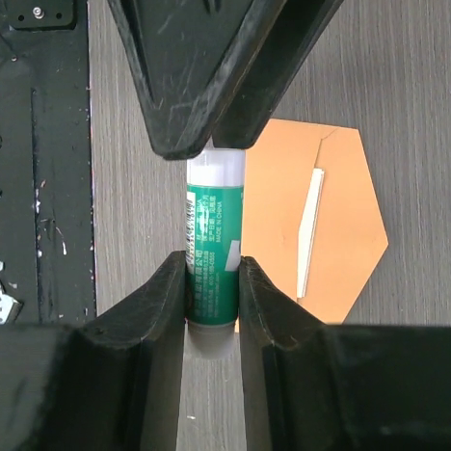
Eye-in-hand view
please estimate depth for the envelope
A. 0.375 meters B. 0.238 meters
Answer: A
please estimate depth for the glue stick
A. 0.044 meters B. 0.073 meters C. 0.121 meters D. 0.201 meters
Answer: C
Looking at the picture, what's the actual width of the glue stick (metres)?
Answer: 0.018 meters
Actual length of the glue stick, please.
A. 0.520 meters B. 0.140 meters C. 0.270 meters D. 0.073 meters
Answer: D
